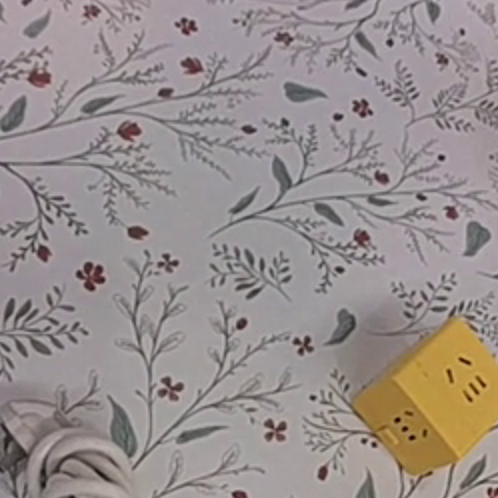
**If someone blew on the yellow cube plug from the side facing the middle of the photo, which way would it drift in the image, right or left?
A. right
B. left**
A.

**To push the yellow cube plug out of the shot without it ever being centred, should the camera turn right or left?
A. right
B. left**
B.

